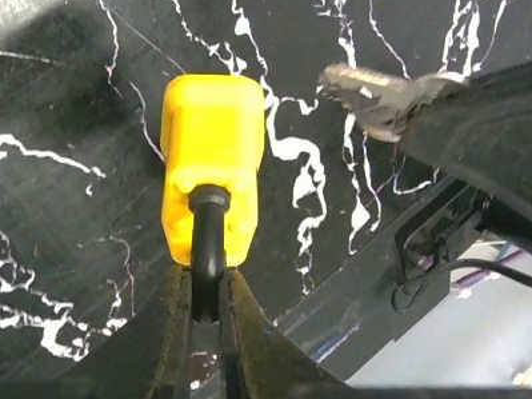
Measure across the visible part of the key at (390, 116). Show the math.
Real size ~ 1.9 cm
Edges: (388, 142), (394, 77)
Apparent size = sqrt((394 - 388)**2 + (142 - 77)**2) = 65 px
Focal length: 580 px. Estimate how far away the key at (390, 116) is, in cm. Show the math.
Depth = focal length * real size / apparent size = 580 * 1.9 / 65 = 17.0 cm
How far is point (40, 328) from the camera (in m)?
0.241
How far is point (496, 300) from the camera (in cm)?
54.8
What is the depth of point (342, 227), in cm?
33.5
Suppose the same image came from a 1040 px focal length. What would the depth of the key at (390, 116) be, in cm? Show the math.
Depth = focal length * real size / apparent size = 1040 * 1.9 / 65 = 30.4 cm
